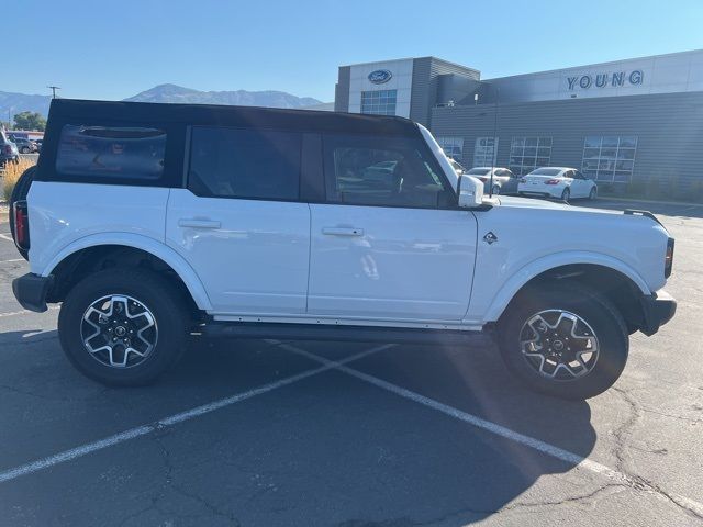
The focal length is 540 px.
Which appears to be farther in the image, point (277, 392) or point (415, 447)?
point (277, 392)

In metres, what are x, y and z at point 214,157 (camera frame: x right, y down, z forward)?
(-1.03, -0.80, 4.09)

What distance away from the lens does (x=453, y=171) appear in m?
4.09

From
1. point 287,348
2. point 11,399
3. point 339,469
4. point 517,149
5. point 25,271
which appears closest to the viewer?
point 339,469

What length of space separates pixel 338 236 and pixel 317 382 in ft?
4.20

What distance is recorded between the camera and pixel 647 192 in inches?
1096

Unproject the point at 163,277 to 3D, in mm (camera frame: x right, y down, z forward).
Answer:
(-1460, 106, 4207)

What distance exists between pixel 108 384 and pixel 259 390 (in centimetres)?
115

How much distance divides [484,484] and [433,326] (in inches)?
53.1

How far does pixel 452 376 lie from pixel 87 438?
2.86 metres

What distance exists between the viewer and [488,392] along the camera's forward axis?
4.39 meters

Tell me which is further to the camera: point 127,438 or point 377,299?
point 377,299

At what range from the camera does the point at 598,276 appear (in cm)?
431

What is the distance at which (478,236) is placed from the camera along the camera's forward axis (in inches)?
158

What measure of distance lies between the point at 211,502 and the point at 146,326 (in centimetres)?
167

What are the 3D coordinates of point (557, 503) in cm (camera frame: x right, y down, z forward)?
(112, 131, 296)

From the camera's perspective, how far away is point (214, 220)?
3.96 meters

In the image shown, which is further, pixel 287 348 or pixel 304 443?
pixel 287 348

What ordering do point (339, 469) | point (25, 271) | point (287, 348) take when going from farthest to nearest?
1. point (25, 271)
2. point (287, 348)
3. point (339, 469)

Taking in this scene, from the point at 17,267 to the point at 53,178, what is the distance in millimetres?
4776

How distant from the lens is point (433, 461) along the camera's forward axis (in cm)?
331

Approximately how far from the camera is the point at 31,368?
4.51 metres

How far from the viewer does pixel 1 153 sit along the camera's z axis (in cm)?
2119
